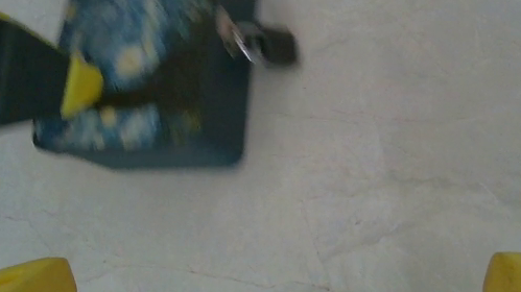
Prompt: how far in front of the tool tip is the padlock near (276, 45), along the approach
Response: ~0.223 meters

